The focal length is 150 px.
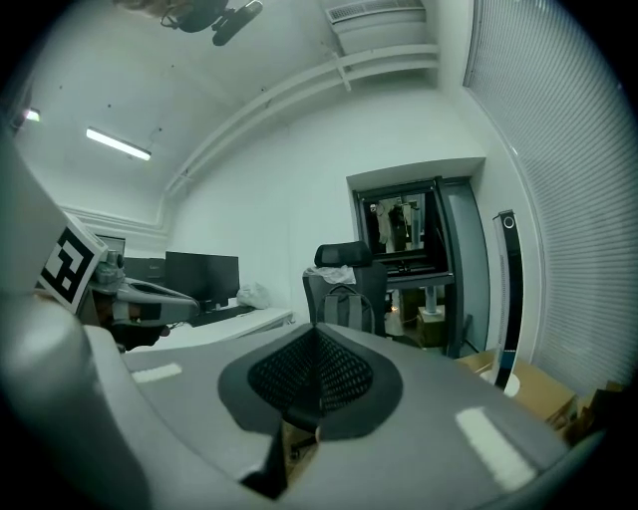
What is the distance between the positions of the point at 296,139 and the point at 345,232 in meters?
1.295

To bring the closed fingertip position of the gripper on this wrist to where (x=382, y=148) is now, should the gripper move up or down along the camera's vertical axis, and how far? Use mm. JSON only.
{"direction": "up", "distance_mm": 949}

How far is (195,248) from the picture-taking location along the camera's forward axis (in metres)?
2.210

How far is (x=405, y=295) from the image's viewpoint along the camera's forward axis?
2.514 meters

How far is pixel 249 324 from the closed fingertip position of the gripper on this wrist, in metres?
0.970

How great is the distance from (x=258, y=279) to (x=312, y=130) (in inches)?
69.51

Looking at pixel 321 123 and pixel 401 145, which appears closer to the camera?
pixel 401 145

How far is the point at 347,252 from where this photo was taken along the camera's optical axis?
3.333ft

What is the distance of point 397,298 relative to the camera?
8.771ft

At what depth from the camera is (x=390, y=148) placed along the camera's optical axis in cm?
108.5

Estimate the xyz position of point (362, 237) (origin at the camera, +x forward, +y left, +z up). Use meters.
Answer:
(1.362, -0.415, 0.125)

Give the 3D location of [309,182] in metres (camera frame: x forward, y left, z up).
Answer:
(1.370, 0.078, 0.655)

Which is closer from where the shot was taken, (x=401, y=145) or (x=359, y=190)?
(x=401, y=145)

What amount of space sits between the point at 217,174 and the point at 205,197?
46.1cm

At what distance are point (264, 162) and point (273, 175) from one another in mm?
314

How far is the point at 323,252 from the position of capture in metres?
1.032

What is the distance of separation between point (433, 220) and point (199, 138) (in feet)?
11.418

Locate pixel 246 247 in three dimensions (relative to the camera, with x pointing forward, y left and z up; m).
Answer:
(1.648, 0.820, 0.040)

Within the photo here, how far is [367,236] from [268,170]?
136.6 cm

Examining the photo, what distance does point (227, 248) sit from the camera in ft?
5.945

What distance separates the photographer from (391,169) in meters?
1.102

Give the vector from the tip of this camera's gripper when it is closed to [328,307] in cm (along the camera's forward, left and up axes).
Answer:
(65.6, -6.4, -24.4)

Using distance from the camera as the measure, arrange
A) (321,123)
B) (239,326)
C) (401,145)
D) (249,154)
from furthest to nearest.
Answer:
(249,154), (321,123), (401,145), (239,326)

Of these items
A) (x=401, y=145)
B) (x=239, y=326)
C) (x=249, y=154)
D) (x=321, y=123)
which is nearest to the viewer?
(x=239, y=326)

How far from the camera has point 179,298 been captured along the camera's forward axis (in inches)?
5.18

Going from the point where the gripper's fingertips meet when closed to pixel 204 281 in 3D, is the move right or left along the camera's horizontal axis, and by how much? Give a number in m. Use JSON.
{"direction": "left", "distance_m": 0.923}

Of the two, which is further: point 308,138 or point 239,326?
point 308,138
